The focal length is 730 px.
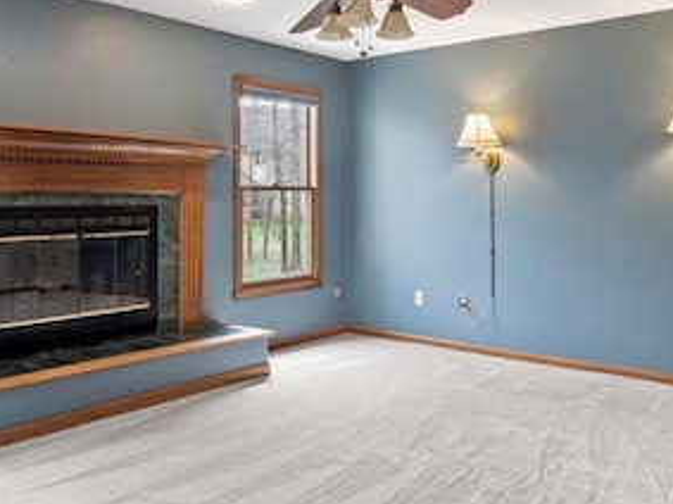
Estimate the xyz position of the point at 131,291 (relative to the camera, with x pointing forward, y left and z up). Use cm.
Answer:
(474, 135, -25)

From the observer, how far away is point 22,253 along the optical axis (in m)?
4.11

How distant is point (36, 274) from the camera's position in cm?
420

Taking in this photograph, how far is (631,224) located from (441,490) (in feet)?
8.90

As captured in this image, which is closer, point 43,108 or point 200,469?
point 200,469

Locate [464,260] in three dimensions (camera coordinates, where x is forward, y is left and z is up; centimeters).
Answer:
(581, -100, -5)

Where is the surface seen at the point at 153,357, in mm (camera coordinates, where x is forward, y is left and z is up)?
(4244, 1075, -606)

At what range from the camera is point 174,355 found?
14.3 ft

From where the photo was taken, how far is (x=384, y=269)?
20.7 ft

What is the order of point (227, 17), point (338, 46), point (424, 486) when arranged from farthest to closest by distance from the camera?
point (338, 46), point (227, 17), point (424, 486)

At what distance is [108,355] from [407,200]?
2896mm

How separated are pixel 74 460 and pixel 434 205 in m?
3.51

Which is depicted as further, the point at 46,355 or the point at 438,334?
the point at 438,334

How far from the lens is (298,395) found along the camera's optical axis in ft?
14.9

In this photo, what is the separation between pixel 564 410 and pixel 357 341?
7.12ft

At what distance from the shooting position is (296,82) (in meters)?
5.86

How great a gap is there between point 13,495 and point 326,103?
4.11 m

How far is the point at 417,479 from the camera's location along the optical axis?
3.29 meters

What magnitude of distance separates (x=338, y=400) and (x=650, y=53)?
3.06 meters

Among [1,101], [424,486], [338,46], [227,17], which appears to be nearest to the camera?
[424,486]

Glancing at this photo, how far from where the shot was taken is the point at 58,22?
4.22m

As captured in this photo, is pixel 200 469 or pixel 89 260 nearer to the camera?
pixel 200 469

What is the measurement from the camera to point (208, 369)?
459 centimetres
